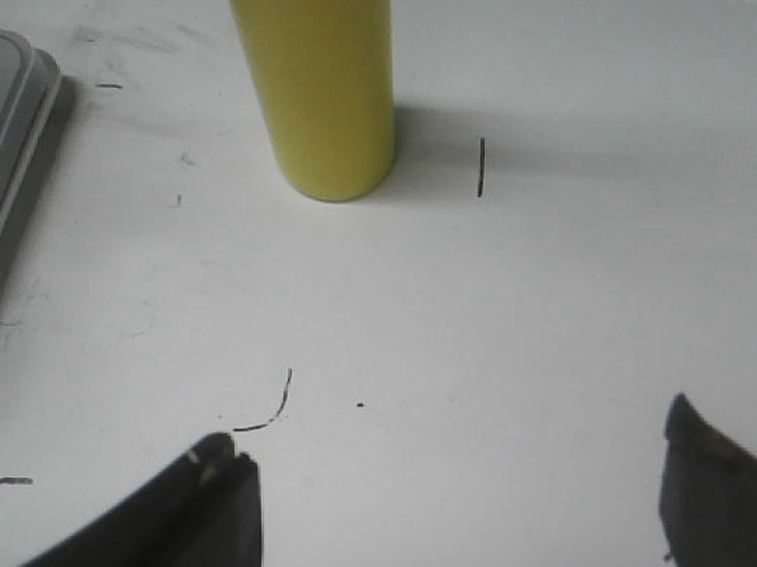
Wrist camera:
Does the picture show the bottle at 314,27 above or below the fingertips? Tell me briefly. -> The bottle at 314,27 appears above the fingertips in the picture.
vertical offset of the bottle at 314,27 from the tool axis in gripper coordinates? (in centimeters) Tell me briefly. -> Move the gripper 7.2 centimeters up.
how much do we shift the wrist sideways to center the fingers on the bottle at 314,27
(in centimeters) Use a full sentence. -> Laterally, the bottle at 314,27 lies away from the gripper tips by 5.0 centimeters left.
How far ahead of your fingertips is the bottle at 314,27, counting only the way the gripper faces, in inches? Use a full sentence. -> The gripper's remaining advance to be level with the bottle at 314,27 is 6.5 inches.
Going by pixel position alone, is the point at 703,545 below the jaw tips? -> Yes.
